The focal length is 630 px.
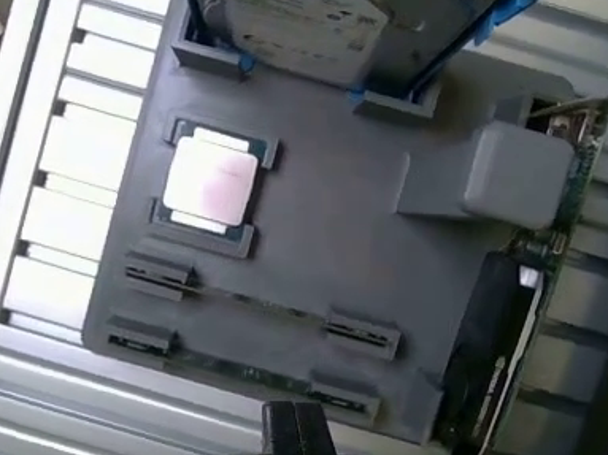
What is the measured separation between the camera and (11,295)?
1.087ft

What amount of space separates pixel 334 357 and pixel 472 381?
80mm

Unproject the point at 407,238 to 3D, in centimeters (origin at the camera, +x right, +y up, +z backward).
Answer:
(5.4, -0.6, -33.7)

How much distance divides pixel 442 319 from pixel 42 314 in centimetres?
21.8

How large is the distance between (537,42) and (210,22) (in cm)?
18.2

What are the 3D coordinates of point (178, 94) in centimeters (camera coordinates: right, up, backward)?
(-6.6, 7.0, -32.7)

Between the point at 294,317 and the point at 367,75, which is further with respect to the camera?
the point at 294,317

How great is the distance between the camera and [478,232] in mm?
339

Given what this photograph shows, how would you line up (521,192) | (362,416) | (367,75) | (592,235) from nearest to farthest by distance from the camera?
(521,192) → (367,75) → (362,416) → (592,235)

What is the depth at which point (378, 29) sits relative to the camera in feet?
0.772

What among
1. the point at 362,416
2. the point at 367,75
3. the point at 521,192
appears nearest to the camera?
the point at 521,192

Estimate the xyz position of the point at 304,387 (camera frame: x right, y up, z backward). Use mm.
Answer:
(0, -84, -326)

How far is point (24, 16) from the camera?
32.6cm

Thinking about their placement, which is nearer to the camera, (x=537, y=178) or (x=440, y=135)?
(x=537, y=178)

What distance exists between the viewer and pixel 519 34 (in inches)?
13.72

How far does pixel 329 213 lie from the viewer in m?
0.334

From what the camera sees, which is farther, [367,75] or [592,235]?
[592,235]

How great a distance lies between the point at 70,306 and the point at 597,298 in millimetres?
291

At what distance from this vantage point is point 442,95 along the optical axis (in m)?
0.336

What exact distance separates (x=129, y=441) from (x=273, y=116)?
0.196m

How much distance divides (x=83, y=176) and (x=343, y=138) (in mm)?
142

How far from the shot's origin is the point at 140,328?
0.314 meters

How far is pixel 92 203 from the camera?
1.091 feet
